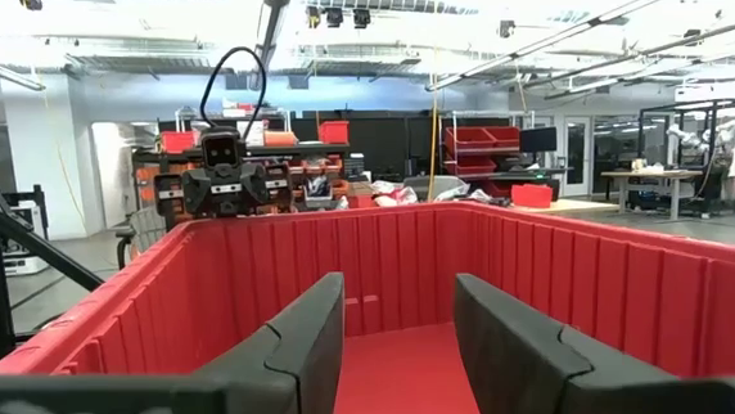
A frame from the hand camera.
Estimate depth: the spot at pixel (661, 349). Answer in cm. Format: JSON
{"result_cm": 35}
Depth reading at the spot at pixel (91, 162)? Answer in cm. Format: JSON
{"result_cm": 519}
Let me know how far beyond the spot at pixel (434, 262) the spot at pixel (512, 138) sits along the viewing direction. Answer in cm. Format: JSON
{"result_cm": 427}
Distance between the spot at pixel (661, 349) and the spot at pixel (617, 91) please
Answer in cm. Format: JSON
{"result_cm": 674}
